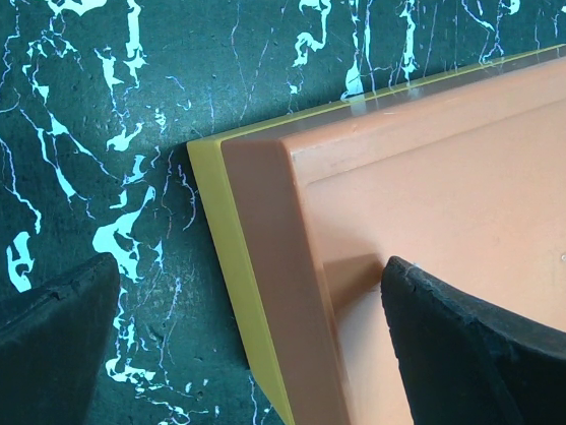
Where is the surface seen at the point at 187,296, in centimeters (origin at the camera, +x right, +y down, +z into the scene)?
(-6.1, 5.3, 27.6)

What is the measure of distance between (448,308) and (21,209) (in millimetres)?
223

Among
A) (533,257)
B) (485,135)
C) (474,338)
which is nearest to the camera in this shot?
(474,338)

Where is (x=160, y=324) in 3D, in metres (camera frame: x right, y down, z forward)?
(-0.077, 0.070, 0.271)

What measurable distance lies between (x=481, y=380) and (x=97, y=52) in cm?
23.7

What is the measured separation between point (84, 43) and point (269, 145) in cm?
16.0

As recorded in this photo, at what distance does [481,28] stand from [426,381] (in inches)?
12.24

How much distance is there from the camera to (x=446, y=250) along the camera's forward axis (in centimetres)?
16.2

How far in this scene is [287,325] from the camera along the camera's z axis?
0.561 ft

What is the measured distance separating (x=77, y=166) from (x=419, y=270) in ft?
0.64

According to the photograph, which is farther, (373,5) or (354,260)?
(373,5)

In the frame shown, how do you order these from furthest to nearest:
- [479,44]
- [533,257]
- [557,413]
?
1. [479,44]
2. [533,257]
3. [557,413]

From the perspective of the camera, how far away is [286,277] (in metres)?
0.16

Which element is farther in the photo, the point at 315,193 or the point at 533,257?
the point at 533,257

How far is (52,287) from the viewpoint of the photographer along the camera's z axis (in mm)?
105

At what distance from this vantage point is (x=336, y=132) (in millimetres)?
133

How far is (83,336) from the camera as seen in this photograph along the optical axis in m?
0.12

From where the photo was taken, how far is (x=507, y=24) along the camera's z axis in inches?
13.76

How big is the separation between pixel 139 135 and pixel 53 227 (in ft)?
0.23

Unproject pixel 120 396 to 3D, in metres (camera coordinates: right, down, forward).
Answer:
(-0.102, 0.115, 0.268)

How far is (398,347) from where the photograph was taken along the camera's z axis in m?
0.14

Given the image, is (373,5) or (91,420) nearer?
(91,420)

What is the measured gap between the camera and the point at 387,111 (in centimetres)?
14.2
